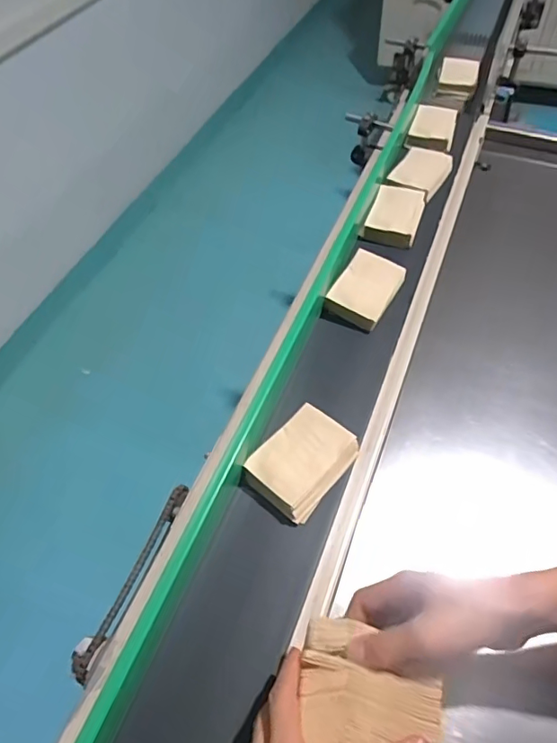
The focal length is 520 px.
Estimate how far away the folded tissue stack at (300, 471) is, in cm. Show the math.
Endpoints: (334, 419), (268, 501)
True size: about 10.6 cm
Size in the image = sqrt((334 - 268)^2 + (501 - 419)^2) = 105 px
Depth = focal length * true size / size in the image = 520 * 10.6 / 105 = 52.5 cm
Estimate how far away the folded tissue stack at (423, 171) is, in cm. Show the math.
Endpoints: (401, 159), (444, 181)
True size: about 7.6 cm
Size in the image = sqrt((444 - 401)^2 + (181 - 159)^2) = 48 px
Depth = focal length * true size / size in the image = 520 * 7.6 / 48 = 82.3 cm
